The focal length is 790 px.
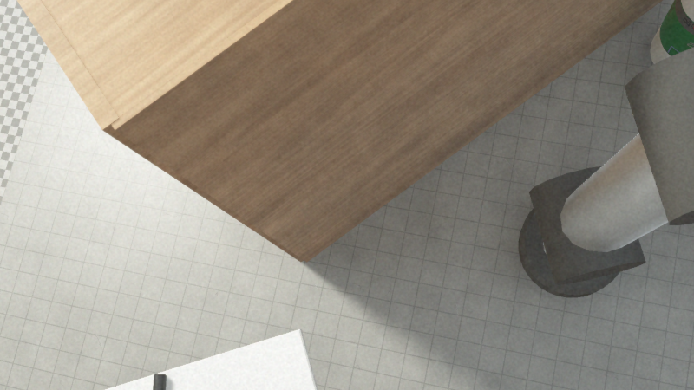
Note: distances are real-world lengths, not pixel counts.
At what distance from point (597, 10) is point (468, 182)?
0.200 m

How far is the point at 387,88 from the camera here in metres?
0.519

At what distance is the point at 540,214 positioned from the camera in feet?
2.075

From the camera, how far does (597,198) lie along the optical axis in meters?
0.527

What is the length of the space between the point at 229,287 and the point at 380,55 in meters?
0.386

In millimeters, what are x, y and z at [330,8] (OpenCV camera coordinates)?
(-8, -91, 383)

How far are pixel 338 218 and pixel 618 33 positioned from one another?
338 millimetres

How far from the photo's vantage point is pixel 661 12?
2.556 feet

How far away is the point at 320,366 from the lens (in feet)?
2.469

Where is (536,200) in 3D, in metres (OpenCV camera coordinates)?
(0.153, 0.005, 0.634)

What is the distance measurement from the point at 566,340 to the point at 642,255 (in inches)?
5.88

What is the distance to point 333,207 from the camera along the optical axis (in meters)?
0.674

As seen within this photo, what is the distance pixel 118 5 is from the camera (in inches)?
14.51

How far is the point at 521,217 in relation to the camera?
0.755m

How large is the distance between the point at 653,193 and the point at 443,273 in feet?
1.053

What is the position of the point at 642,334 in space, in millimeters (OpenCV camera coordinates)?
(268, 127, 716)

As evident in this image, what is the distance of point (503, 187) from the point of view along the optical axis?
76.4 centimetres

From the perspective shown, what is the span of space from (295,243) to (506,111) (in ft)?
0.806
